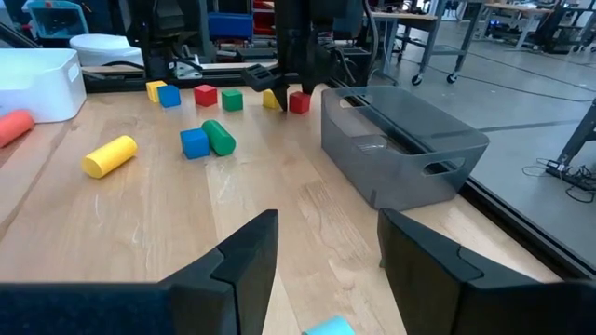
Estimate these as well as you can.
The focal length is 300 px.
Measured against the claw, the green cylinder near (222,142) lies left.
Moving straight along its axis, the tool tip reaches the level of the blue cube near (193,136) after 29.8 centimetres.
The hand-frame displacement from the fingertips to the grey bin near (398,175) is 9.2 centimetres to the right, 6.0 centimetres down and 19.4 centimetres forward.
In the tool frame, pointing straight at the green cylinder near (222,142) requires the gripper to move down.
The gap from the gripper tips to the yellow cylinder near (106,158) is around 34.8 centimetres.
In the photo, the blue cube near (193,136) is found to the left of the gripper.
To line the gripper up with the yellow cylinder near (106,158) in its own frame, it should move 24.2 centimetres to the left and 5.8 centimetres down.
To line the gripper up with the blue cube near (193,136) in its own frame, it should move 15.3 centimetres to the left and 4.5 centimetres down.
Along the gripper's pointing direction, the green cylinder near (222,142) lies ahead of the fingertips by 30.2 centimetres.
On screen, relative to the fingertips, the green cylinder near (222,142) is higher.
